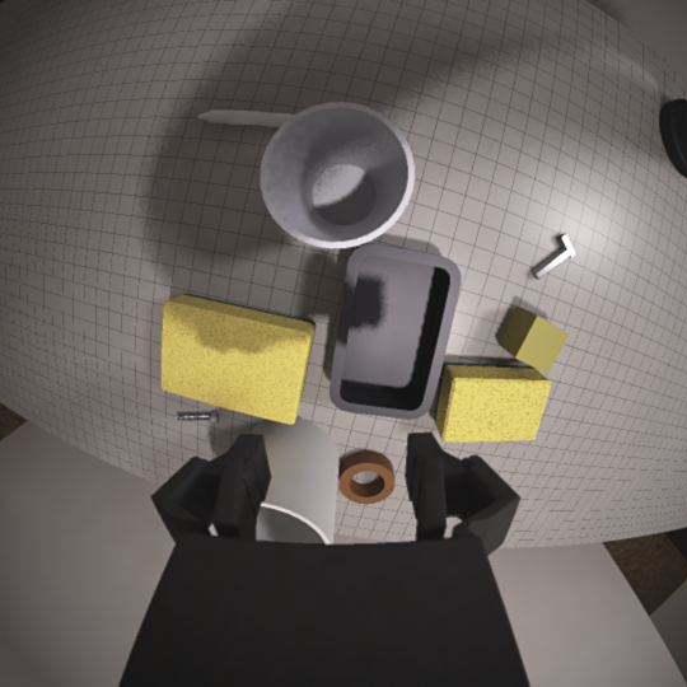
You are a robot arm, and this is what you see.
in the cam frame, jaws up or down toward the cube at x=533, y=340 Up, in the image.
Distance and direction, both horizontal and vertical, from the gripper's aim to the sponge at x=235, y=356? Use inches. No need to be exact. The move is 3 in to the left and 0 in up.
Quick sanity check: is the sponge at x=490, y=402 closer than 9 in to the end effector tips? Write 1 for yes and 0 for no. 1
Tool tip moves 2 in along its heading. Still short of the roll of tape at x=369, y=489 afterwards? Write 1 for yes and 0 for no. 1
